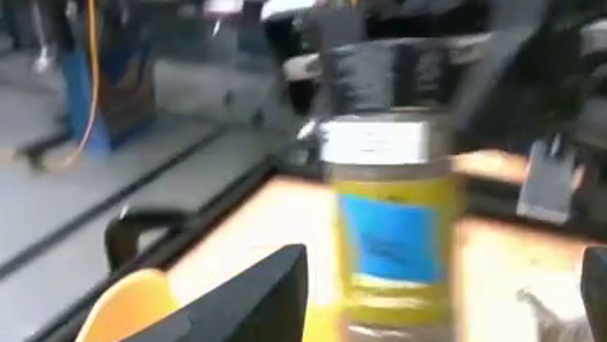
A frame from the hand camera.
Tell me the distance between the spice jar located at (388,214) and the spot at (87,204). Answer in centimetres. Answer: 234.5 centimetres
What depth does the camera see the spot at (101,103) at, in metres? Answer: 2.728 metres
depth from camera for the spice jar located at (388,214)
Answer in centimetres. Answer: 16.0 centimetres
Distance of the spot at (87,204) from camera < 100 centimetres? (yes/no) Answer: no
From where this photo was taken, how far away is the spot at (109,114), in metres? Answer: 2.814 metres
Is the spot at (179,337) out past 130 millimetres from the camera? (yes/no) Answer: no
